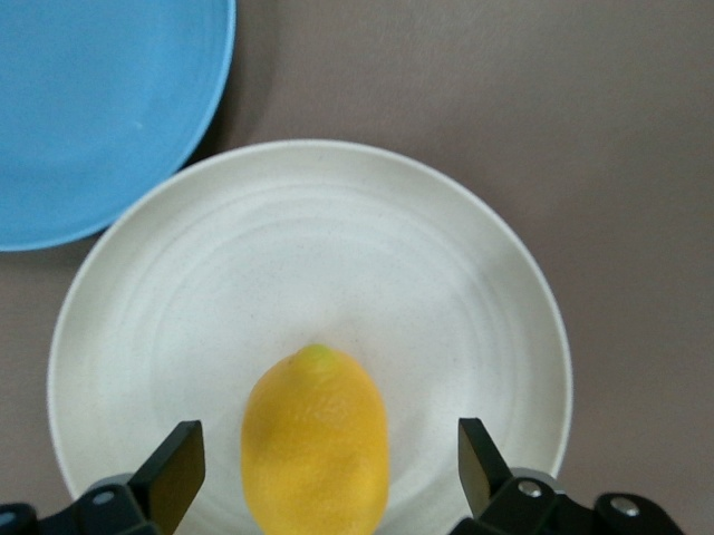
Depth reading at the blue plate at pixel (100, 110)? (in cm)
roughly 18.6 cm

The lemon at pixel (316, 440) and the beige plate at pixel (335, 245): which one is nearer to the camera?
the lemon

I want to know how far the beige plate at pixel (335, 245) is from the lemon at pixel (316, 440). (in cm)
roughly 8.2 cm

